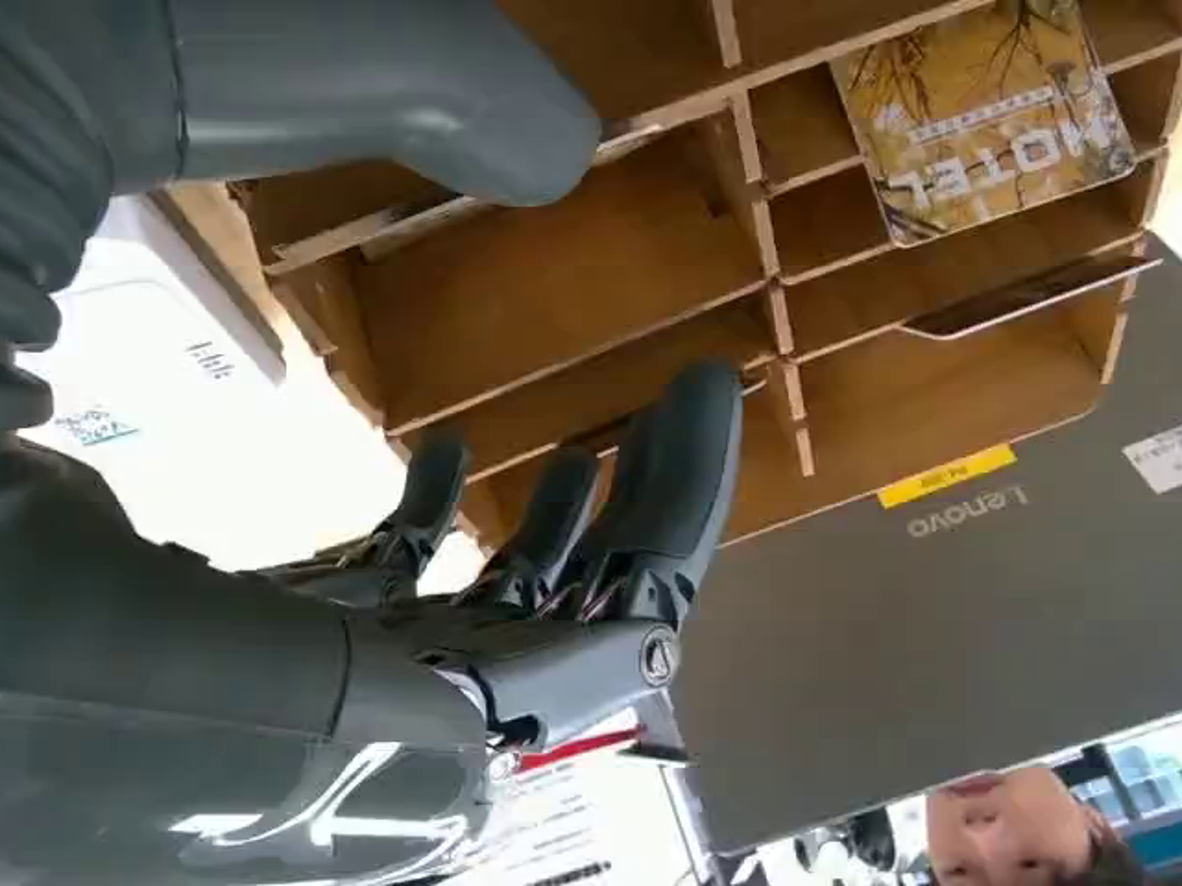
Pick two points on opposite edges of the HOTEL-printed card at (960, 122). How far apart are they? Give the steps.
True span: about 5.4 cm
Endpoints: (865, 156), (1101, 74)
Span in pixels = sqrt((1101 - 865)^2 + (156 - 74)^2) = 250 px
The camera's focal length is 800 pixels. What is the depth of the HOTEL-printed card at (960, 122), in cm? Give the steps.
Distance from the camera = focal length * true span / span in pixels = 800 * 5.4 / 250 = 17.3 cm
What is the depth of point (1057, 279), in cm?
20.3
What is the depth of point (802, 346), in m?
0.21
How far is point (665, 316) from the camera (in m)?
0.20
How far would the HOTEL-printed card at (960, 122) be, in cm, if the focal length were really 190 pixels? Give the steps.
Distance from the camera = focal length * true span / span in pixels = 190 * 5.4 / 250 = 4.1 cm
